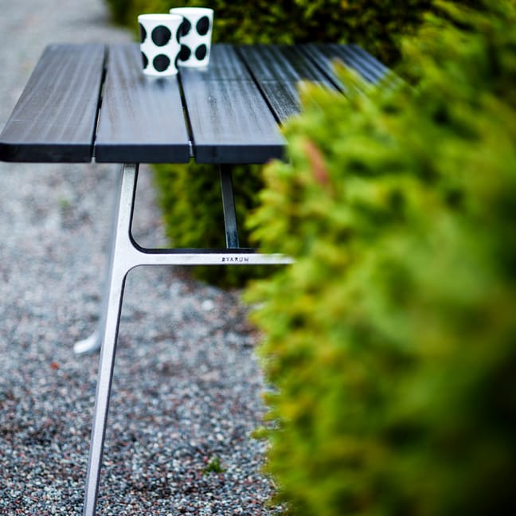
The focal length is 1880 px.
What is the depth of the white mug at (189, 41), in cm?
338.8
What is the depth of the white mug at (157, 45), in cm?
331.9
